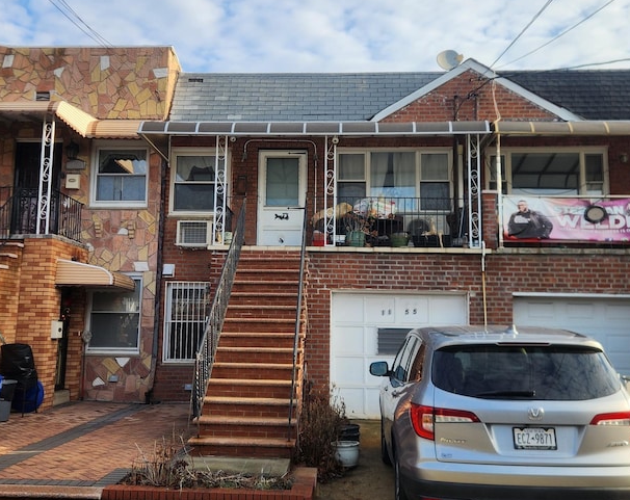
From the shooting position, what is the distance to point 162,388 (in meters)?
11.2

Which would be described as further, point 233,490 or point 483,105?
point 483,105

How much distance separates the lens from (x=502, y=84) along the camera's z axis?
12.0 m

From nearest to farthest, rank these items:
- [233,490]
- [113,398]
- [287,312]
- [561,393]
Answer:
[561,393]
[233,490]
[287,312]
[113,398]

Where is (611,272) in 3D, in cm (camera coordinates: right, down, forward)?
(523, 40, 993)

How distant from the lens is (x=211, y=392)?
726cm

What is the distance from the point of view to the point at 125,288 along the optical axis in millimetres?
11218

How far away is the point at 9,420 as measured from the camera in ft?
29.4

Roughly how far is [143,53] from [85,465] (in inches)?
361

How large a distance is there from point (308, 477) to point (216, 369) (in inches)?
92.6

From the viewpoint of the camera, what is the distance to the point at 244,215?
11456 millimetres

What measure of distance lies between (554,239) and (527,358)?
6523 millimetres

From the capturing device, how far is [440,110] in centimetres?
1199

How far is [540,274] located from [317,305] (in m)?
3.97

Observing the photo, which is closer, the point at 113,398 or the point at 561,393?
the point at 561,393

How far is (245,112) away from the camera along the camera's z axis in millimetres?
12529

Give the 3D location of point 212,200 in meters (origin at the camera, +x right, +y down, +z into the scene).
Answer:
(-2.18, -1.06, 11.98)

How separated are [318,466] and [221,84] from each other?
9.71m

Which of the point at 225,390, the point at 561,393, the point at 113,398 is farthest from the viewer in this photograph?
the point at 113,398

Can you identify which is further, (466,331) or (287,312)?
(287,312)

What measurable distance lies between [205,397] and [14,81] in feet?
30.5

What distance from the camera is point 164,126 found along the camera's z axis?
1055cm

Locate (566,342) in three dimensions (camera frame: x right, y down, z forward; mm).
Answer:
(1854, 683, 4156)
